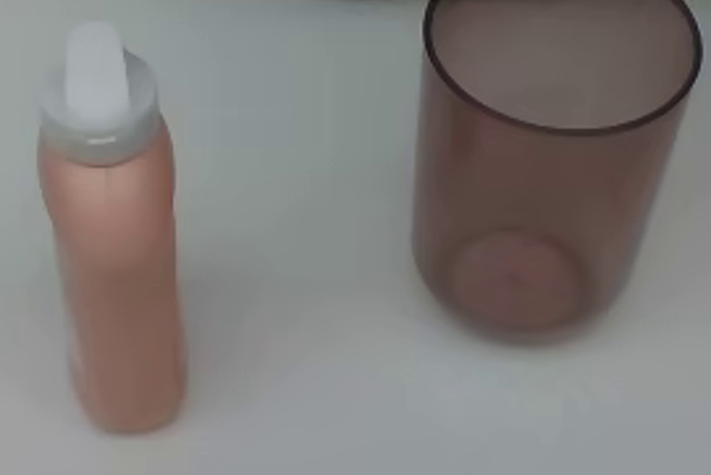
Query: distance from camera to the mauve cup?
Options: 22.1 cm | 43.9 cm
Result: 43.9 cm
Query: Range to the pink bottle?
Options: 37.1 cm | 65.3 cm
Result: 37.1 cm
Query: Width of the pink bottle please.
Options: 2.9 cm | 0.3 cm | 1.4 cm | 0.7 cm
Result: 2.9 cm
